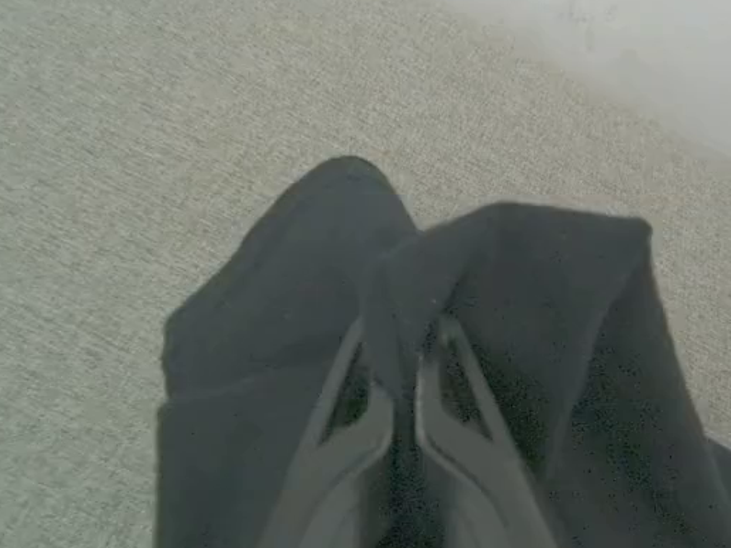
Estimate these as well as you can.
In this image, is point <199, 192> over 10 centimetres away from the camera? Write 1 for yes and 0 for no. 1
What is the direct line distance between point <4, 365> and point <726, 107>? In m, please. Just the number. 0.395
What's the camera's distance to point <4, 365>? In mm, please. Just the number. 206
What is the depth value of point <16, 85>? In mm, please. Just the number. 255
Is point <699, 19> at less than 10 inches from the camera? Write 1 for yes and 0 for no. 0
